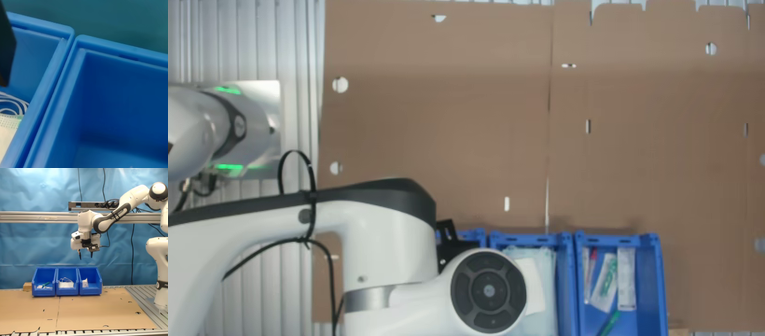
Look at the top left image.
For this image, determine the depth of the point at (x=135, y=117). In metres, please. 0.325 metres.
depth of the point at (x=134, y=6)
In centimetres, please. 42.1 centimetres.
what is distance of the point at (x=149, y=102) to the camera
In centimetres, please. 30.4 centimetres.
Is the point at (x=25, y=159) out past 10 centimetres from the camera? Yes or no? Yes.
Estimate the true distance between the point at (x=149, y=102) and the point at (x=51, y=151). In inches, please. 4.3 inches.
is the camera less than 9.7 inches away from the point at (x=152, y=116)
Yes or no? No.
